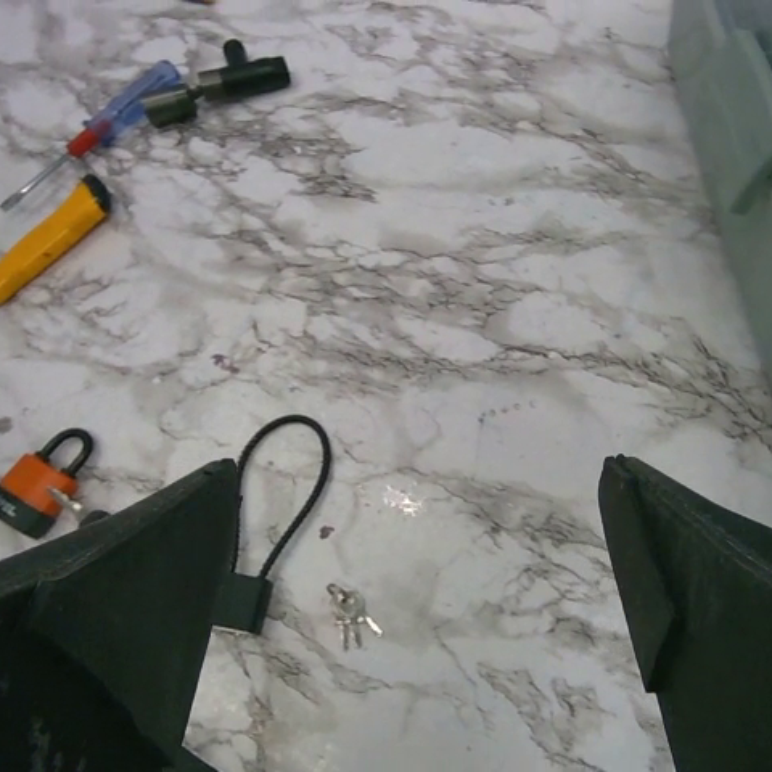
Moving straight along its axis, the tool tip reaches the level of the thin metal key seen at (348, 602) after 6.4 cm.
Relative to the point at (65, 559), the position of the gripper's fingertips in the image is higher.
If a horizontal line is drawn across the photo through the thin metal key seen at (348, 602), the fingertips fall above it.
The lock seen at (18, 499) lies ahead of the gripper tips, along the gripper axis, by 12.3 cm.
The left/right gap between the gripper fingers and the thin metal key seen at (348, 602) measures 5.3 cm left.
